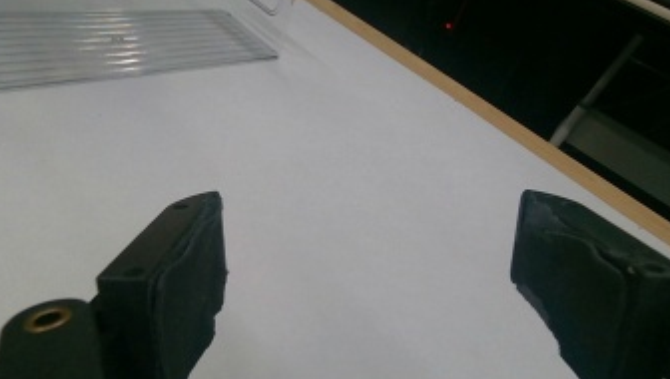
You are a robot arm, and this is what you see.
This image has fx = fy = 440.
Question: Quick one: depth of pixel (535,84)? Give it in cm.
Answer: 163.3 cm

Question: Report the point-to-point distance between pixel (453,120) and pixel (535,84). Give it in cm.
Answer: 142.6 cm

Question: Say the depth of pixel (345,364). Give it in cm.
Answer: 18.9 cm

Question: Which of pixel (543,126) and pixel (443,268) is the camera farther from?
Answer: Pixel (543,126)

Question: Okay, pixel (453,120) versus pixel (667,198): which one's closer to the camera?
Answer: Pixel (453,120)

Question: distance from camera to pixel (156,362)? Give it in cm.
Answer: 6.6 cm

